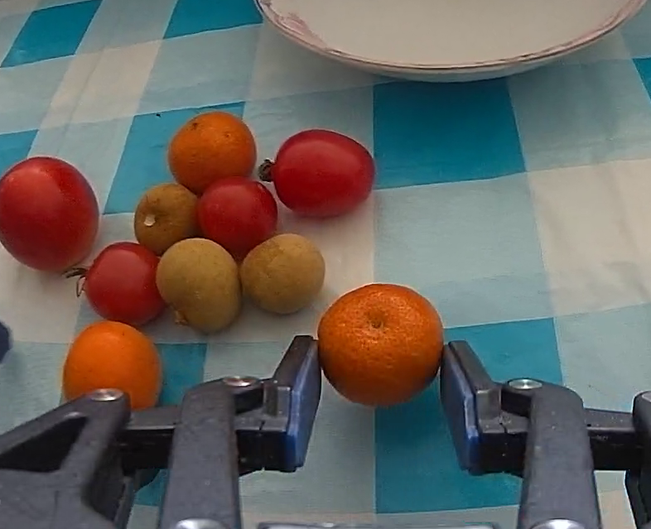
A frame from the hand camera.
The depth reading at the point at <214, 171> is 21.6 cm.
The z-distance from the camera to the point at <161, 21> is 31.2 cm.
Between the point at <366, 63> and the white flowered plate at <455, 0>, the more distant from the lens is the white flowered plate at <455, 0>.
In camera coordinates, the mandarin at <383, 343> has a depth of 13.4 cm.
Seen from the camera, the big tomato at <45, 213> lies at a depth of 20.8 cm.
